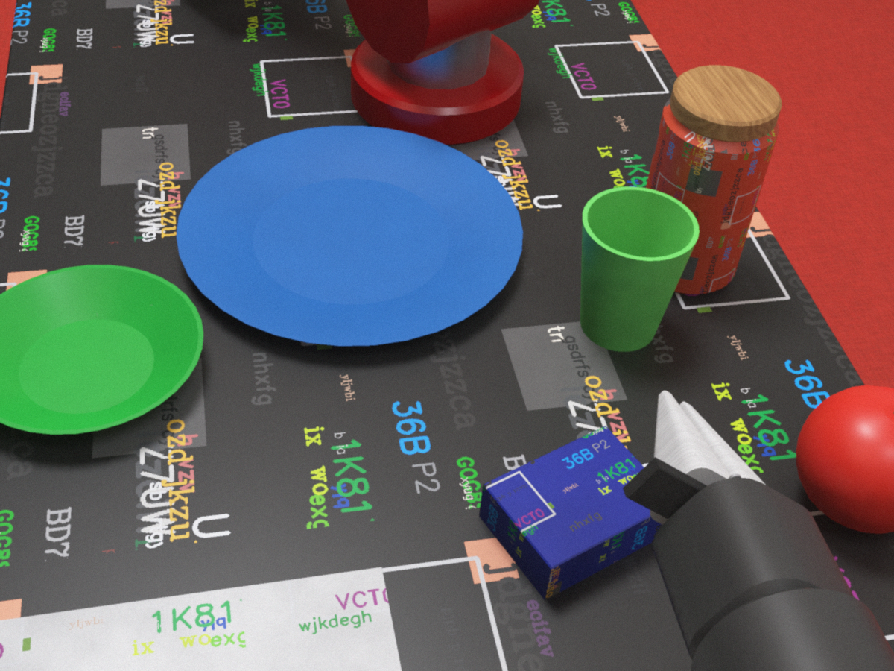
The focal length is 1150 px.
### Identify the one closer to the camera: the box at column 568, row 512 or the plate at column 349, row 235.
box

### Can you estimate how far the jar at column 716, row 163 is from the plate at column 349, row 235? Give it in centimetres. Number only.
25.8

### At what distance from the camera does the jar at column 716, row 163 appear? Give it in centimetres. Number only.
70.8

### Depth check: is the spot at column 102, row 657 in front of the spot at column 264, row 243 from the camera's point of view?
Yes.

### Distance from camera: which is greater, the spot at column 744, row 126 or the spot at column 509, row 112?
spot at column 509, row 112

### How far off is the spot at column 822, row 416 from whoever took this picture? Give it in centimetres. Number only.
63.5

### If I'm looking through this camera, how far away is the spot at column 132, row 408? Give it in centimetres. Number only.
67.0

